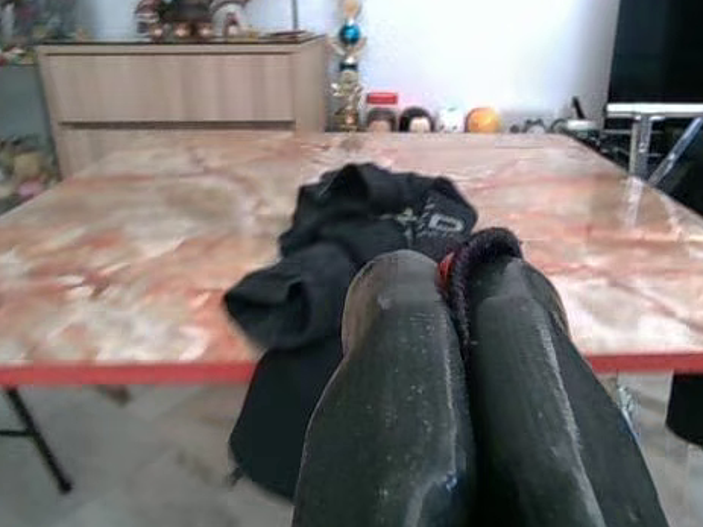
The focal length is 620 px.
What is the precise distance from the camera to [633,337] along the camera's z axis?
470mm

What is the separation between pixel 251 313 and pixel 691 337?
349 mm

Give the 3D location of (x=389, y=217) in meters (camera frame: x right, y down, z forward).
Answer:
(0.040, -0.048, 0.645)

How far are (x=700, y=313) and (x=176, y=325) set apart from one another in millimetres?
436

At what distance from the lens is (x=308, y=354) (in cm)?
44.9

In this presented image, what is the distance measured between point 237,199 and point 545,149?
573 millimetres

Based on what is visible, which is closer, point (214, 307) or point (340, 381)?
point (340, 381)

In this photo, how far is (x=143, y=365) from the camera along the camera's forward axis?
468 mm

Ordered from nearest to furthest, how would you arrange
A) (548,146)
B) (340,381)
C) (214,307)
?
1. (340,381)
2. (214,307)
3. (548,146)

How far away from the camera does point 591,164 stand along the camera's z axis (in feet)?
3.24

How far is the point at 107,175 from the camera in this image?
0.96 m

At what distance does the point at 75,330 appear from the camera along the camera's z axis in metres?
0.51

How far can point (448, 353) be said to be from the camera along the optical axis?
2.66 inches

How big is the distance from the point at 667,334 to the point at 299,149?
766 millimetres

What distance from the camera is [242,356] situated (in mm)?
471

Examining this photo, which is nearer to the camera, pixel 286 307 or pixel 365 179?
pixel 286 307

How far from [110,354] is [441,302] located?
0.45 metres

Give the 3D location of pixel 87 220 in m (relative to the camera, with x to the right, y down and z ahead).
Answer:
(-0.317, -0.052, 0.772)

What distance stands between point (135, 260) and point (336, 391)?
0.62 m

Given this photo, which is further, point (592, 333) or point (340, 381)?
point (592, 333)

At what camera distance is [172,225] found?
746 millimetres

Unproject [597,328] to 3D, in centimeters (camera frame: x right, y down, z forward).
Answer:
(19.7, 5.2, 48.4)

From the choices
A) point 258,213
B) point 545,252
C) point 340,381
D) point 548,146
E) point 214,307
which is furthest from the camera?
point 548,146
